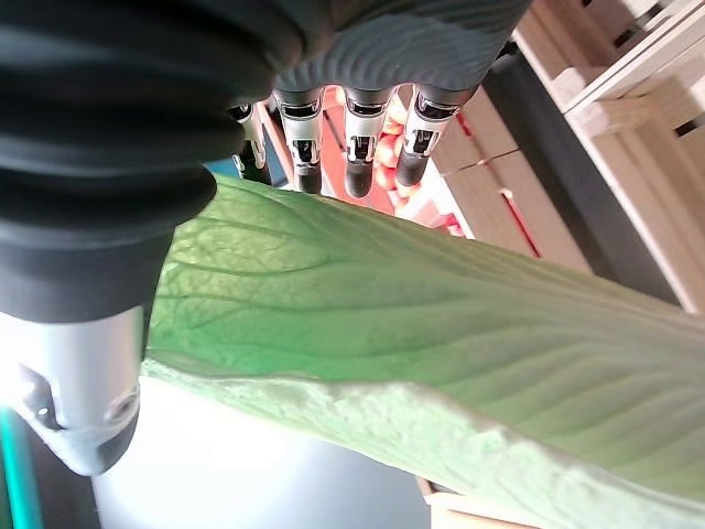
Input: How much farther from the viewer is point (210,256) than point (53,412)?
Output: Point (210,256) sits 35 millimetres further back.
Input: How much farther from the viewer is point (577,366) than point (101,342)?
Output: Point (577,366) sits 27 millimetres further back.
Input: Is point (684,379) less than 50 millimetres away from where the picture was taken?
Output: no
